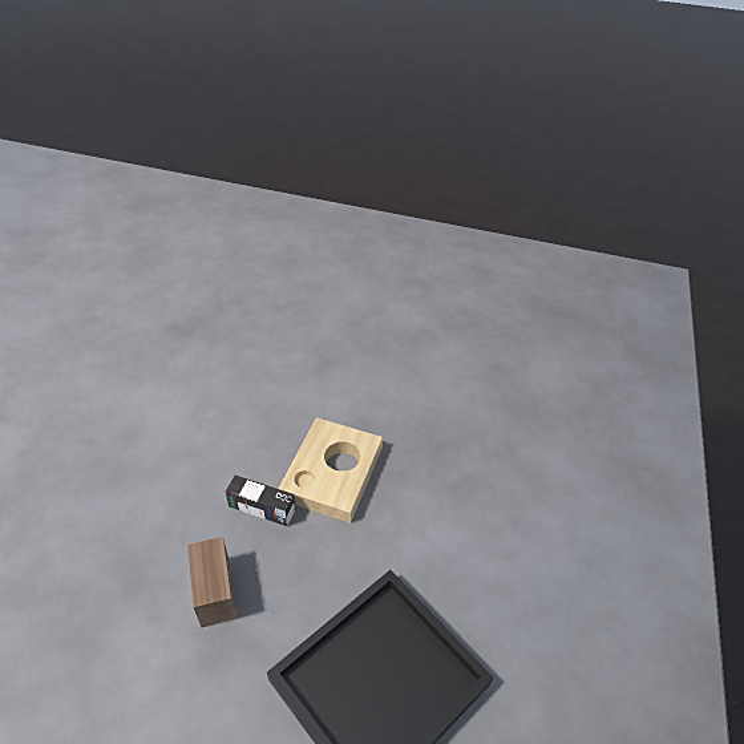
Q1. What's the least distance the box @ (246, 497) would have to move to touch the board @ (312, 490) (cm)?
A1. 0.4 centimetres

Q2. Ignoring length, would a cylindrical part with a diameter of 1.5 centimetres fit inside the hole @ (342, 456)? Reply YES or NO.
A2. YES

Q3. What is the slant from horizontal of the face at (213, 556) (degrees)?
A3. 0 degrees

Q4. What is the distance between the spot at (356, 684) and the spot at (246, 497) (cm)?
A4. 15.9 centimetres

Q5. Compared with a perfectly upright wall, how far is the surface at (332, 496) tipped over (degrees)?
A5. 90 degrees

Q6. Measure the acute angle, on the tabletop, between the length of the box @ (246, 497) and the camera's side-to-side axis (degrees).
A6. 19 degrees

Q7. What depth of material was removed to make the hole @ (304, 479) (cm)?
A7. 0.6 centimetres

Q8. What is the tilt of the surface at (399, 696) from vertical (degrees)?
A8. 90 degrees

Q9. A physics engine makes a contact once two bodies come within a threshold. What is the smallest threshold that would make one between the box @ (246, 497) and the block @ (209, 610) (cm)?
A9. 4.0 centimetres

